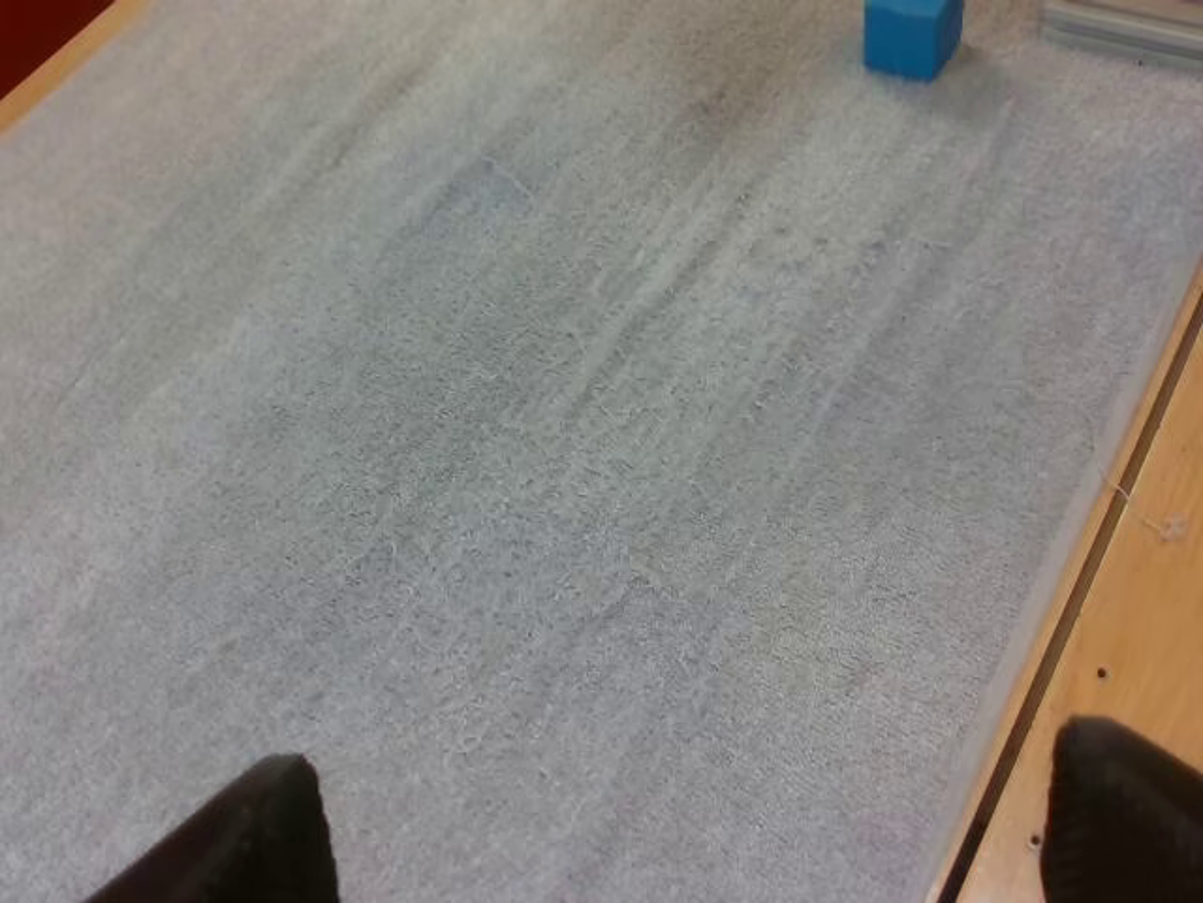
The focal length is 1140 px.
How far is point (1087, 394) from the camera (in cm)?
48.5
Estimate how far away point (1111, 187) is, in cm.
54.6
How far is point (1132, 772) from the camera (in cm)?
8.4
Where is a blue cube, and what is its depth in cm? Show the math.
Pixel: (912, 36)
Edges: (865, 40), (959, 40)
Size in pixels = 959 - 865 = 94 px
Physical size ≈ 4.9 cm
Depth = focal length × physical size / size in pixels = 1140 × 4.9 / 94 = 59.4 cm
